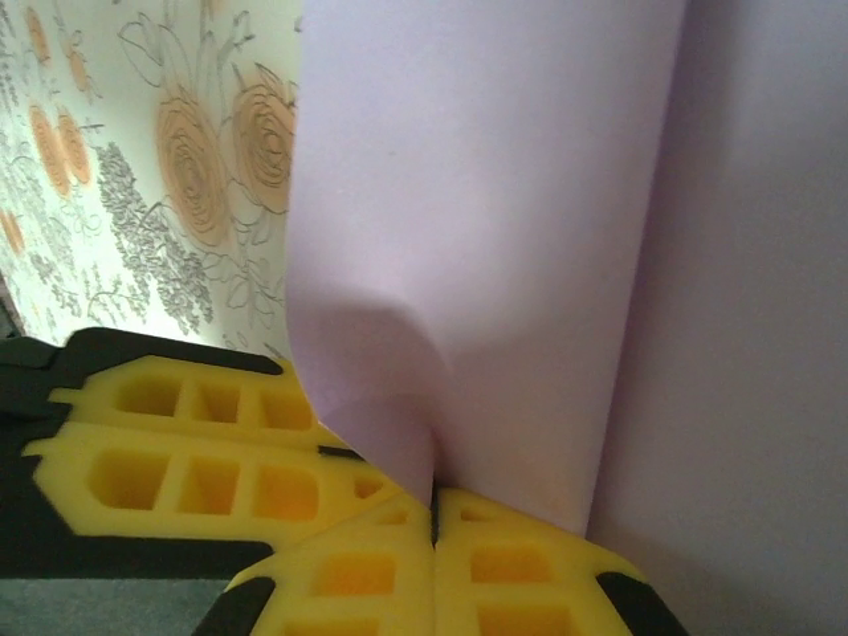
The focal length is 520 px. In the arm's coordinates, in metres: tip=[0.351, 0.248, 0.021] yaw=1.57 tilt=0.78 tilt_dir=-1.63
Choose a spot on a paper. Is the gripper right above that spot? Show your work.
Paper: at (504, 239)
Where the gripper would land: (465, 490)
Gap right in the picture ≈ 0.015 m
Gap up in the picture ≈ 0.054 m
Picture right, in the arm's axes = (cos(yaw), sin(yaw)) = (cos(1.57), sin(1.57)) = (0.001, 1.000)
Picture up, in the arm's axes = (-sin(yaw), cos(yaw)) = (-1.000, 0.001)
Move = gap right · picture right + gap up · picture up = 0.015 · (0.001, 1.000) + 0.054 · (-1.000, 0.001) = (-0.054, 0.015) m
Target = tip + move = (0.351, 0.248) + (-0.054, 0.015) = (0.297, 0.263) m
Distance to move = √((-0.054)² + 0.015²) = 0.056 m
Lined up (within 0.02 m)? 0.056 ≥ 0.02, so no
